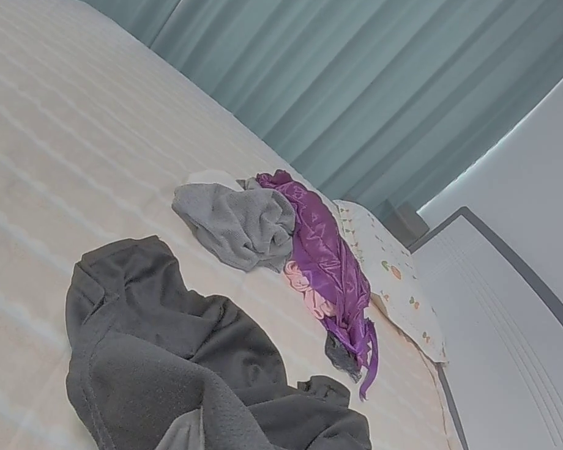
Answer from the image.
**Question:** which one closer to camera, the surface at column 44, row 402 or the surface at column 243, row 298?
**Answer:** surface at column 44, row 402

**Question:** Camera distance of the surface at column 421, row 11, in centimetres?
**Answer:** 137.5

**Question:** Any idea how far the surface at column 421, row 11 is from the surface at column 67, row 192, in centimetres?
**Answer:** 173.8

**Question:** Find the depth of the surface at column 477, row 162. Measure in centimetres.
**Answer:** 167.0

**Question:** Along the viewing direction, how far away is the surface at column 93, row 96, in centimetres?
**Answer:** 55.5

